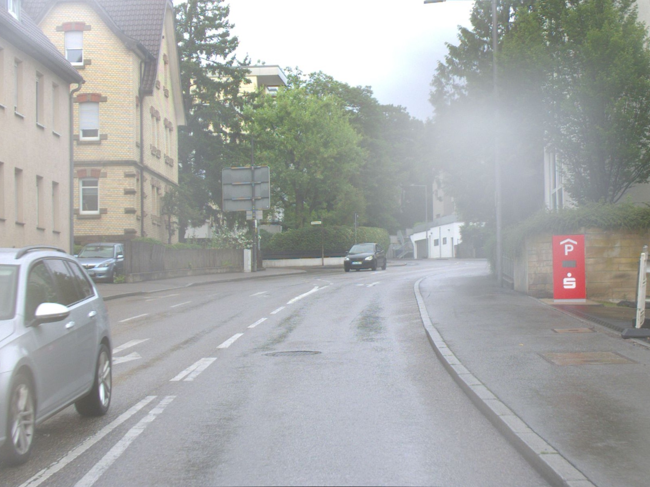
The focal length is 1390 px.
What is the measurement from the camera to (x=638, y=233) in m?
30.4

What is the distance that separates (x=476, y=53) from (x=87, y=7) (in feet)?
60.9

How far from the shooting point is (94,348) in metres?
11.2

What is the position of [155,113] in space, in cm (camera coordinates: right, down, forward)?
(-714, -546, 5871)

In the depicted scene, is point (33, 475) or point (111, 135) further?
point (111, 135)

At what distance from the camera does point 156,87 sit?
58.6 m

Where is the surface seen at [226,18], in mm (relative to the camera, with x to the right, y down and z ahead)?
(-5299, -11989, 74603)

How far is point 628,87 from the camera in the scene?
1239 inches

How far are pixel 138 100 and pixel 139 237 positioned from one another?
558 centimetres

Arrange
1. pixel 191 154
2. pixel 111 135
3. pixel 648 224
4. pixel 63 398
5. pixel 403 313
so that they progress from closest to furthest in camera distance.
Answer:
pixel 63 398 → pixel 403 313 → pixel 648 224 → pixel 111 135 → pixel 191 154

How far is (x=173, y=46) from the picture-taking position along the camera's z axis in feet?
199

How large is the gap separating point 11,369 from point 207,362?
8079 millimetres

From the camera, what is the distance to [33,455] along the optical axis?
9.35m

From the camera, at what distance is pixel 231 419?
1169 centimetres

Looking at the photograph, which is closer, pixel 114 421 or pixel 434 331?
pixel 114 421

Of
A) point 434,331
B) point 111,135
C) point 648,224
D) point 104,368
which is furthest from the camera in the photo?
point 111,135

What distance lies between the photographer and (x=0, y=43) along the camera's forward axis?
35.6 metres

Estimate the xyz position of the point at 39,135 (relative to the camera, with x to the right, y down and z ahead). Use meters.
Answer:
(-8.07, -3.03, 39.32)

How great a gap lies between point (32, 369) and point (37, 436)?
46 cm

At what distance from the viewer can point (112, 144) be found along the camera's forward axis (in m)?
56.9

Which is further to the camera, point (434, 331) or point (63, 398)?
point (434, 331)

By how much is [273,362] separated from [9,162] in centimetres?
2128

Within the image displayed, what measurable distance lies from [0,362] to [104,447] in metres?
1.54
